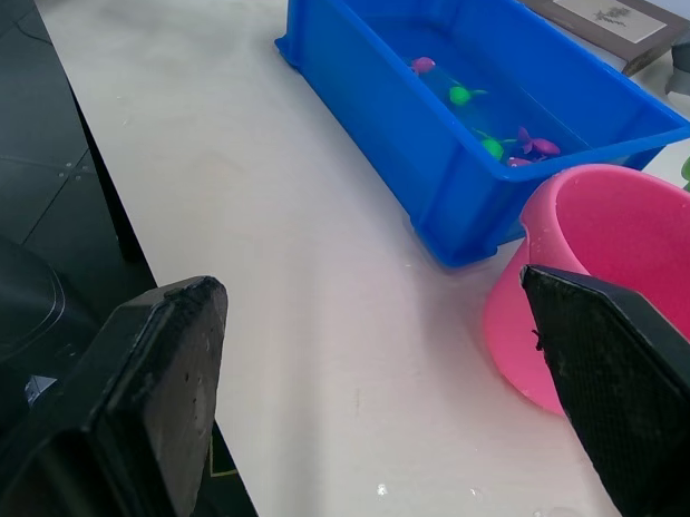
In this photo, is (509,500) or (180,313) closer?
(180,313)

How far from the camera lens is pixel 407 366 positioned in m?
0.243

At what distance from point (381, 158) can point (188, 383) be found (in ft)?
0.904

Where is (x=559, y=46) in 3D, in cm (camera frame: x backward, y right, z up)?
(-38.3, 19.1, 18.9)

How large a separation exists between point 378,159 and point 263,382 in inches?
7.30

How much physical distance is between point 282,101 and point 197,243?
0.538ft

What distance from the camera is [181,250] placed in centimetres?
26.5

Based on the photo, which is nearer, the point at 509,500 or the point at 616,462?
the point at 616,462

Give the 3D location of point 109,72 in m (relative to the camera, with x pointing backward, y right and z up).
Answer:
(-0.354, -0.192, 0.151)

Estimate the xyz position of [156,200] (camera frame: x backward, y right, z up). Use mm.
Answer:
(-285, -123, 38)

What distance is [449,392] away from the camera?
0.237 metres

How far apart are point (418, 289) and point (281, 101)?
0.206 metres

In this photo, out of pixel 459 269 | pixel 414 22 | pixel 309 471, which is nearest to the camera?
pixel 309 471

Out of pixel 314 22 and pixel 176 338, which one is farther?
pixel 314 22

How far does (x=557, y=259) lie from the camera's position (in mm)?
180

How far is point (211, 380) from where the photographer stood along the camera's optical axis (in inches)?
3.30

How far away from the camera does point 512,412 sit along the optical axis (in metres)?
0.235

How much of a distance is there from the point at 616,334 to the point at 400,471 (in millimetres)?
171

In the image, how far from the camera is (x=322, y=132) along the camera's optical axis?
0.356m

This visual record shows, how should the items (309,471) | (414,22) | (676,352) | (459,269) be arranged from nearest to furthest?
(676,352)
(309,471)
(459,269)
(414,22)

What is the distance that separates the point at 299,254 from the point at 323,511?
144 mm

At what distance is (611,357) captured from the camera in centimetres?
6.7

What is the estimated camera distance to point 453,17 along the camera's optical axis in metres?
0.456
